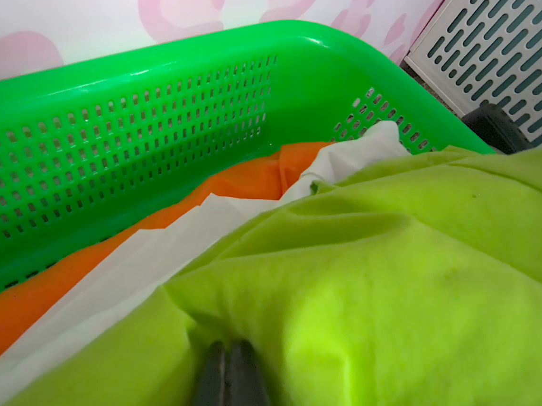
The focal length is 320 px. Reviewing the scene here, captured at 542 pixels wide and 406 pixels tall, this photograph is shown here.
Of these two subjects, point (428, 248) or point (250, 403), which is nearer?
point (250, 403)

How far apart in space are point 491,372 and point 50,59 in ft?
0.614

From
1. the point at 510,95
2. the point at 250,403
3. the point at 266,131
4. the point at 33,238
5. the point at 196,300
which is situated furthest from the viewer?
the point at 510,95

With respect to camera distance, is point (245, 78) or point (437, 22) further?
point (437, 22)

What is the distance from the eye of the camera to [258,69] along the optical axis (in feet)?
0.706

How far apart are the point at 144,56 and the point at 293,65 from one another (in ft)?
0.370

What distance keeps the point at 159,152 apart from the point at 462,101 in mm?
364

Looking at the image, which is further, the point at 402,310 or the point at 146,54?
the point at 146,54

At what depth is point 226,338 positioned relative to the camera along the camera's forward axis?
8.5cm

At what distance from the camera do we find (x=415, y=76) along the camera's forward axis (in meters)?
0.435

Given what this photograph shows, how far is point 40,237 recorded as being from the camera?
0.187 metres

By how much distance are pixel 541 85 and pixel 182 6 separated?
36.2cm

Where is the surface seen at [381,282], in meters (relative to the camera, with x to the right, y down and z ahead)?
(0.026, 0.018, 0.083)

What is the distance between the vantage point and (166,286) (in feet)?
0.305

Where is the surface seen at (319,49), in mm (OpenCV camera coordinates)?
(34, -104, 228)

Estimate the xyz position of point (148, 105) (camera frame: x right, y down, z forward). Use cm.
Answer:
(-7.2, -5.3, 17.5)

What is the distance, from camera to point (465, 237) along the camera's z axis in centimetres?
11.2

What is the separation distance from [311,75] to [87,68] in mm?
160

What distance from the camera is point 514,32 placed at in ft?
1.123

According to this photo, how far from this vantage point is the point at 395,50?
363 millimetres

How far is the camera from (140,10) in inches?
5.78

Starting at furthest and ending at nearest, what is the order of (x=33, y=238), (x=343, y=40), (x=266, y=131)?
(x=266, y=131)
(x=343, y=40)
(x=33, y=238)
